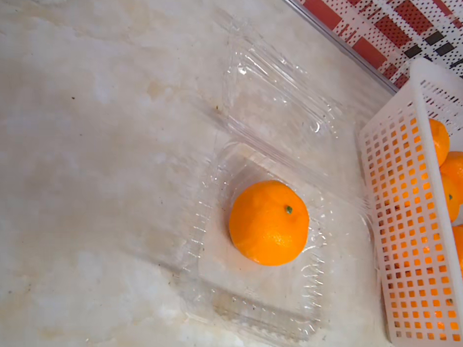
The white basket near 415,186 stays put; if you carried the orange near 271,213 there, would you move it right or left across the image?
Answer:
right
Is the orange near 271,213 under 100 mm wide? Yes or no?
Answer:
yes
